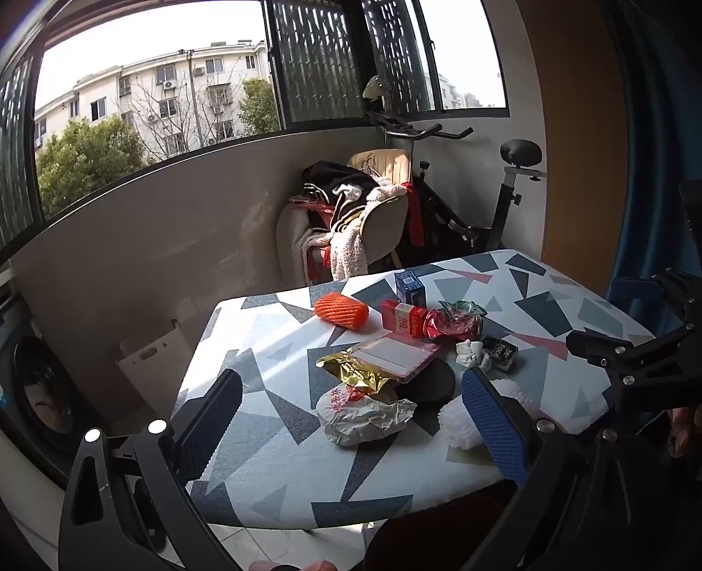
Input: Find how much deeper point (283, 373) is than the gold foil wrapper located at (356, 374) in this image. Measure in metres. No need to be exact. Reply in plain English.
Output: That's about 0.09m.
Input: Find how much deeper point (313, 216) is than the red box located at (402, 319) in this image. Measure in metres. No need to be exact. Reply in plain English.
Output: That's about 0.77m.
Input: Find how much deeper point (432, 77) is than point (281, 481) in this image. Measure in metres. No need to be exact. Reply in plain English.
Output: That's about 1.01m.
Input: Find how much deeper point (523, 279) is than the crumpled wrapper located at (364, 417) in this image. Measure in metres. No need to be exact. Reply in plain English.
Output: That's about 0.28m.
